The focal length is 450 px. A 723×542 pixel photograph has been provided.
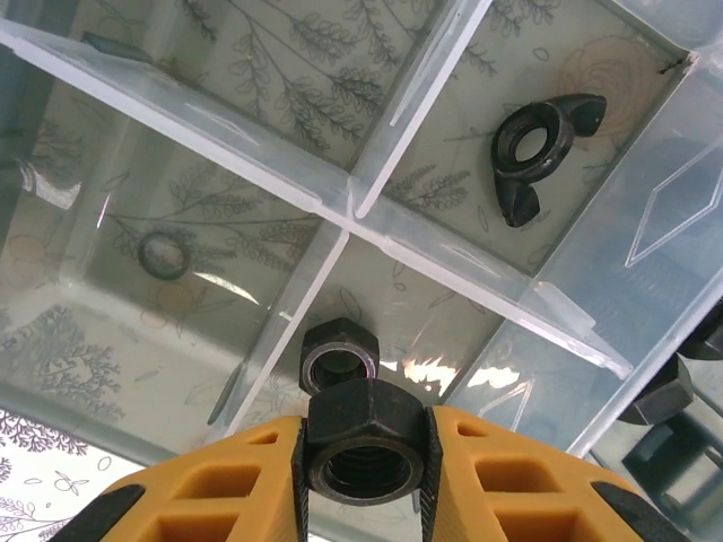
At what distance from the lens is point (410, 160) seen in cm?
12.8

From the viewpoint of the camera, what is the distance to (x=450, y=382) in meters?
0.152

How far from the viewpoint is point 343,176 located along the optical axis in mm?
123

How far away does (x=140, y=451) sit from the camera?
6.38 inches

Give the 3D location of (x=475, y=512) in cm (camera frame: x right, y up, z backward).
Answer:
(1.5, -3.1, -5.6)

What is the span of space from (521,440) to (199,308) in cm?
10.5

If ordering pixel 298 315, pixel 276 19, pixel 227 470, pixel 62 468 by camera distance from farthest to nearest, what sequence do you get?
pixel 62 468 → pixel 298 315 → pixel 276 19 → pixel 227 470

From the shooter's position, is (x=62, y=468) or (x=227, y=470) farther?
(x=62, y=468)

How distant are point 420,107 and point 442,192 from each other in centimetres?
6.2

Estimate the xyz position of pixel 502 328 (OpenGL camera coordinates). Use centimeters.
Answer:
(4.8, -1.9, -14.6)

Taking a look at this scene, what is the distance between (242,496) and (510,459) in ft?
0.144

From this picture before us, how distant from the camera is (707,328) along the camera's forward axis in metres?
0.120

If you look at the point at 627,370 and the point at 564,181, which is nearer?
the point at 627,370

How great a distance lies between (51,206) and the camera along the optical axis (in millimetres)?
131

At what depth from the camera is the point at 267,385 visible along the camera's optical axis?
15.2 cm

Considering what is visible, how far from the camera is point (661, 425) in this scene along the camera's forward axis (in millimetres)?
140

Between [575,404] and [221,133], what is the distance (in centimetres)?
9.3

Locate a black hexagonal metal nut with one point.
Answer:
(364,449)

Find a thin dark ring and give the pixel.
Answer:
(166, 255)

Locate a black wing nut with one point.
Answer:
(540, 142)
